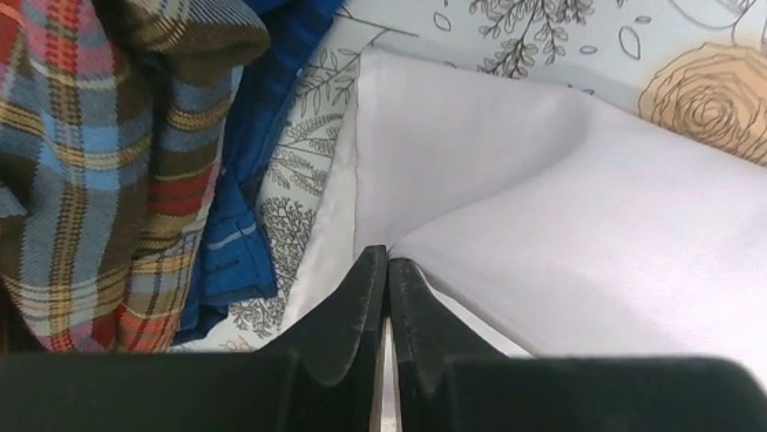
to get centred horizontally in the frame, the plaid shirt near column 107, row 35 needs to go right.
Horizontal move in the image needed to bring the plaid shirt near column 107, row 35 to the white fabric near column 709, row 255: right.
Sliding the white fabric near column 709, row 255 over to the plaid shirt near column 107, row 35 would move it in the image in this vertical direction: up.
depth from camera, the plaid shirt near column 107, row 35 vs the white fabric near column 709, row 255: closer
